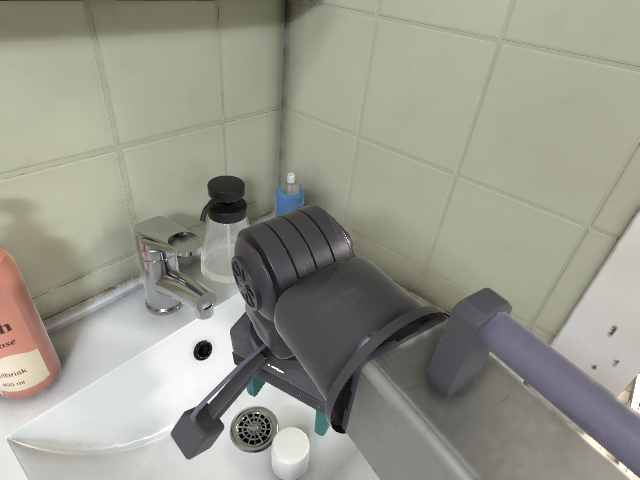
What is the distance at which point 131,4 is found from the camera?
1.339 ft

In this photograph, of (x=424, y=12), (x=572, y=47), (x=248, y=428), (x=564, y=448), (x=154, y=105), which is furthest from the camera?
(x=248, y=428)

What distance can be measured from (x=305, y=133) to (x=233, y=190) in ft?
0.580

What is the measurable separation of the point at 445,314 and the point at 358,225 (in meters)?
0.419

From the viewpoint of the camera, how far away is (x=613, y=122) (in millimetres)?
371

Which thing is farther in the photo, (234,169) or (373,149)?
(234,169)

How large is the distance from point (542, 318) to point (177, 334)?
0.455m

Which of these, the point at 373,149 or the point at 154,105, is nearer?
the point at 154,105

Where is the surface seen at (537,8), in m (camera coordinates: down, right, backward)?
(-0.216, 0.203, -0.374)

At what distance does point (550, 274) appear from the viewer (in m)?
0.464

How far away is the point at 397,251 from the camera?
1.969ft

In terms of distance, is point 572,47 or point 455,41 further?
point 455,41

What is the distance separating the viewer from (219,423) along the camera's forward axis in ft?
0.909

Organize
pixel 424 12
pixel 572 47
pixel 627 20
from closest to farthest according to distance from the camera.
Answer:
pixel 627 20 → pixel 572 47 → pixel 424 12

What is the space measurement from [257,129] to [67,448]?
1.539 feet

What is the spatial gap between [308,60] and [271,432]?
1.670 ft

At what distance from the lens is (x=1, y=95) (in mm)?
360

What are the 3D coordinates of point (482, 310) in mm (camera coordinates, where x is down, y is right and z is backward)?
(25, 59, -144)

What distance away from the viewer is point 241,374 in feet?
0.961

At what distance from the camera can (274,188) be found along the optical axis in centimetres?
71.4

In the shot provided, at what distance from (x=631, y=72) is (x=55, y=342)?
65.7cm

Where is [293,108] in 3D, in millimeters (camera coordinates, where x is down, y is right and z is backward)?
(-204, -41, -623)

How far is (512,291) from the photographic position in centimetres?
50.4
